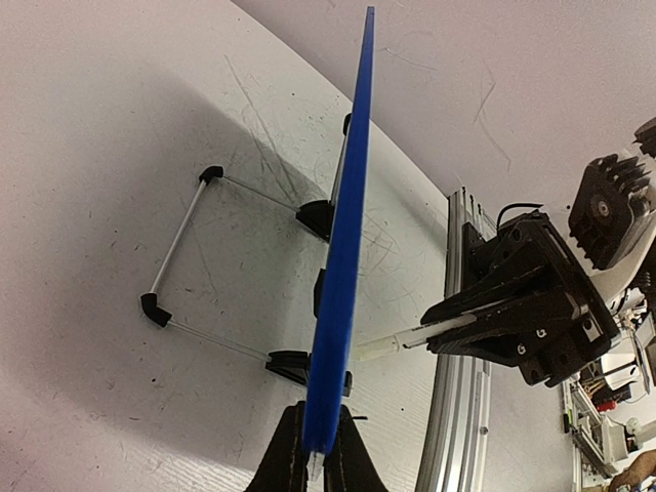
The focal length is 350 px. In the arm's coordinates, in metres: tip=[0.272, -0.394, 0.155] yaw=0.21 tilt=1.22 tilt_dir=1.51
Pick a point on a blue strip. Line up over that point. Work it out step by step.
Blue strip: at (331, 347)
Spot straight below the gripper: (178, 439)
Gap right in the image ≈ -0.028 m, ignoring height (the point only appears right of the landing spot because of the viewpoint)
Gap up in the image ≈ 0.002 m
Image right, in the arm's axes = (cos(yaw), sin(yaw)) = (cos(0.21), sin(0.21)) = (0.978, 0.208)
Image up, in the arm's axes = (-sin(yaw), cos(yaw)) = (-0.208, 0.978)
Move = gap right × image right + gap up × image up = -0.028 × (0.978, 0.208) + 0.002 × (-0.208, 0.978) = (-0.028, -0.004) m
New position = tip + move = (0.272, -0.394) + (-0.028, -0.004) = (0.244, -0.398) m
Length of the move = √((-0.028)² + (-0.004)²) = 0.028 m
Lined up already (within 0.02 m)? 0.028 ≥ 0.02, so no
